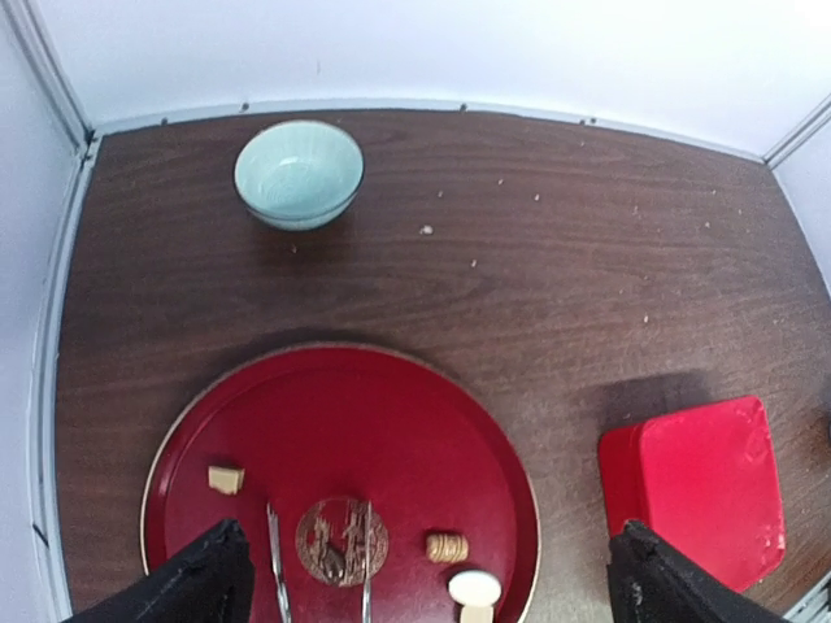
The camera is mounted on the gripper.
- How far must I translate sideways so my jaws align with the red box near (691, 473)? No need to be exact.
- Right: 221 mm
- With 82 mm more along my pointing direction, would I still be short of the red box?
- Yes
